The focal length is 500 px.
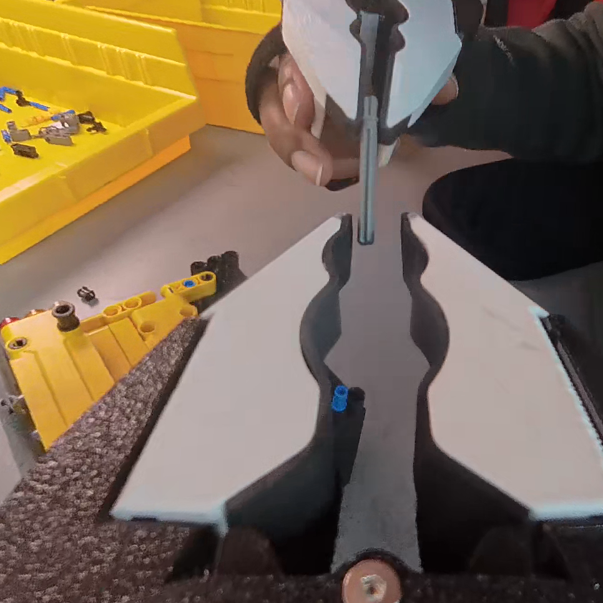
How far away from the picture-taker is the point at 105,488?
73mm

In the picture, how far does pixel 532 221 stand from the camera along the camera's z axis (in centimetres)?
34.2

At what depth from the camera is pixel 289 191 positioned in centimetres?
42.7

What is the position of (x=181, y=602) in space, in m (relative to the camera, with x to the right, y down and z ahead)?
(-0.011, 0.030, 0.056)

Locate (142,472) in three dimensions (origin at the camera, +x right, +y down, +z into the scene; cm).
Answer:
(-2.0, 2.3, 7.4)

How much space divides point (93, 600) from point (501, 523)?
49mm

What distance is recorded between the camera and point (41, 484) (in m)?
0.07

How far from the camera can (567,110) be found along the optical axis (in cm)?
32.4

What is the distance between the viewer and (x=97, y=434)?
81 mm

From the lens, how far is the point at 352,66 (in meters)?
0.14

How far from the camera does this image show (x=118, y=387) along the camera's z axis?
0.09m

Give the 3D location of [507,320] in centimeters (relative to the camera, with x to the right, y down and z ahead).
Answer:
(4.0, 0.3, 9.0)

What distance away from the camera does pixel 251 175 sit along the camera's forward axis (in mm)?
450
